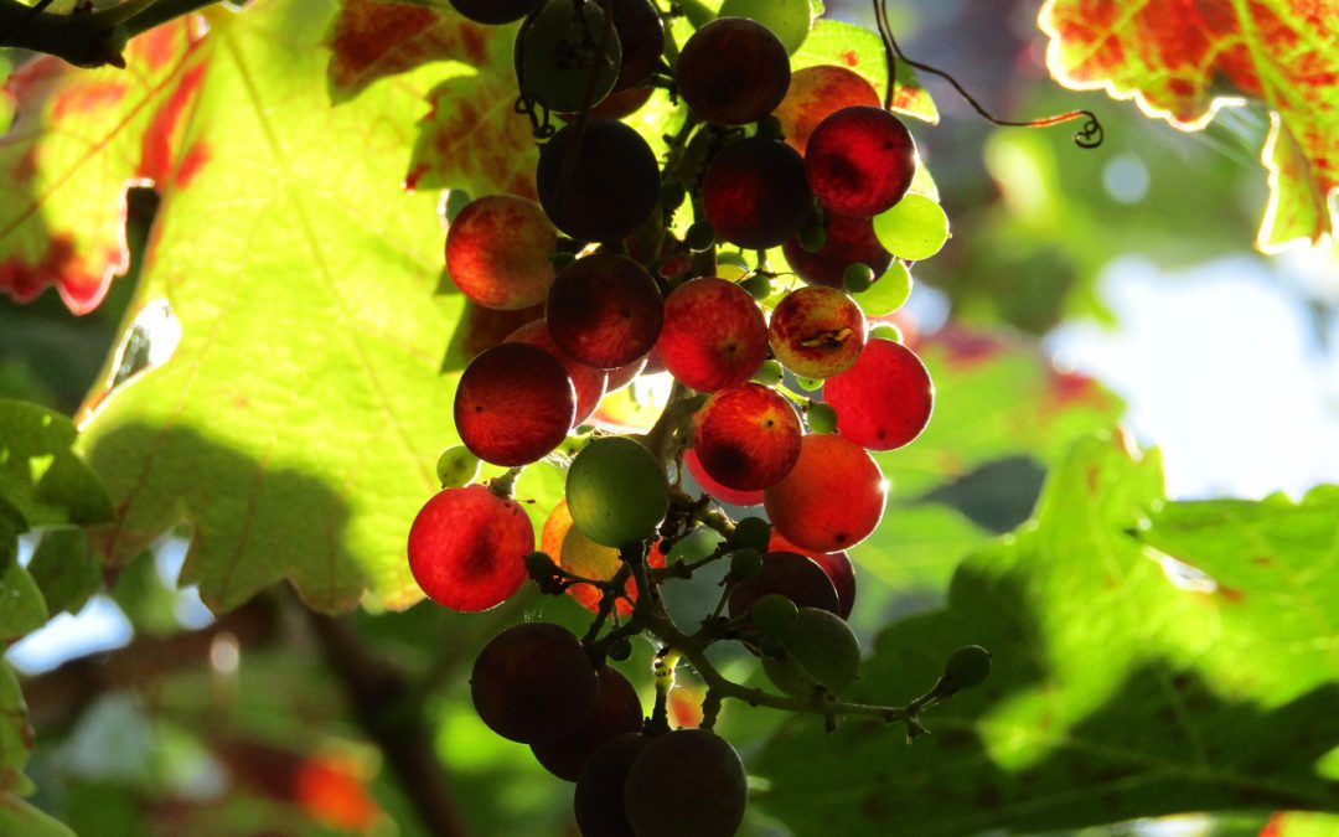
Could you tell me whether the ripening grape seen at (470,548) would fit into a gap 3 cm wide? Yes
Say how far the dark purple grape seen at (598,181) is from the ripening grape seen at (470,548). In the real scene, the dark purple grape seen at (598,181) and the ripening grape seen at (470,548) are separated by 5 cm, point to point.
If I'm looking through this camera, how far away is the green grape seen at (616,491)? Measured from the camera, the green grape seen at (616,491) is 27 cm away.
